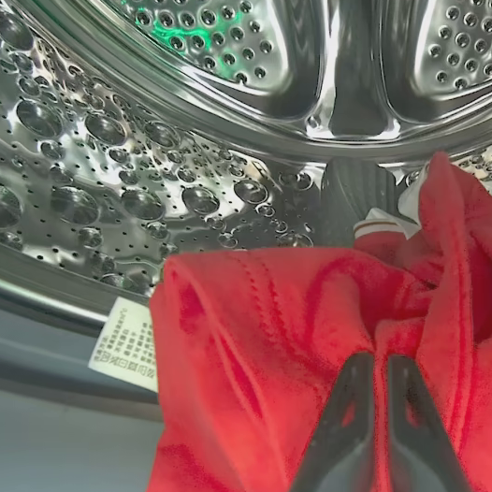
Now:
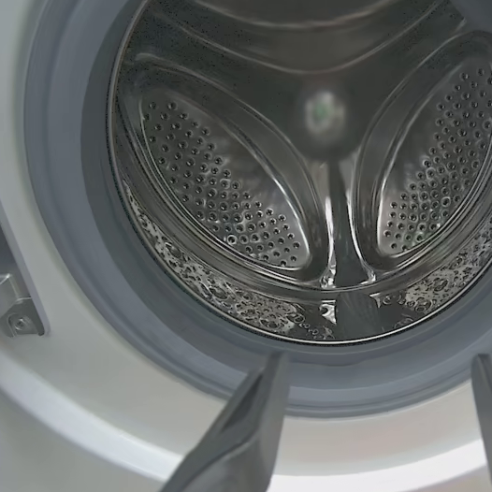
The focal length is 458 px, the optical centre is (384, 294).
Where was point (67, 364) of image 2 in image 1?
out of view
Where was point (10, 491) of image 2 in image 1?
out of view
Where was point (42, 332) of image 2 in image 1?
out of view
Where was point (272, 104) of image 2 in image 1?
out of view
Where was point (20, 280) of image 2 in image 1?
out of view
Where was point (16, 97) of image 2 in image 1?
out of view
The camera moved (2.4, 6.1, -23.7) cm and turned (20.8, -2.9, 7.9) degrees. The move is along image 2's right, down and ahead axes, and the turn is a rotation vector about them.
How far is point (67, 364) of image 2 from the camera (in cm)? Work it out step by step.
Same point in image 1: out of view, so can't triangulate
Depth by eye ≈ 26.1 cm
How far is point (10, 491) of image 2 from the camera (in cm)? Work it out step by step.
Same point in image 1: out of view, so can't triangulate
Depth by eye ≈ 28.3 cm
